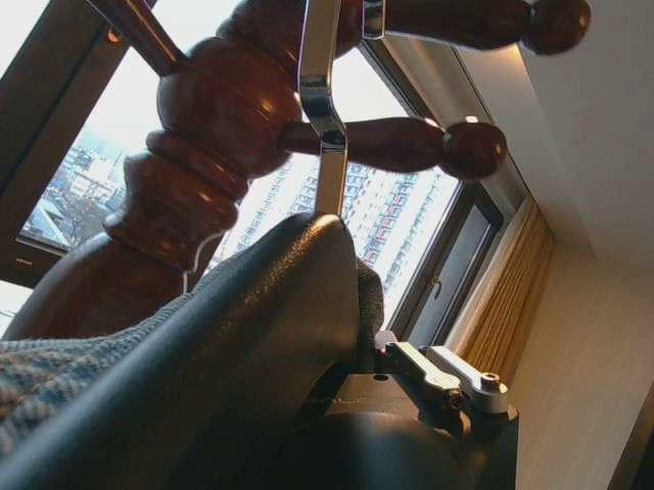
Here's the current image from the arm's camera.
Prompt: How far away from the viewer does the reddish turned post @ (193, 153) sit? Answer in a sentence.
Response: I'd say 0.21 m.

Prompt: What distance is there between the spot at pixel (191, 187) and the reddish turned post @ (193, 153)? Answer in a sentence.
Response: It's about 0.02 m.

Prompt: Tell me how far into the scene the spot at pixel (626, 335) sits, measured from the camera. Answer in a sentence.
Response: Its depth is about 2.07 m.

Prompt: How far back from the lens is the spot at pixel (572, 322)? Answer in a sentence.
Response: The depth is 2.27 m.

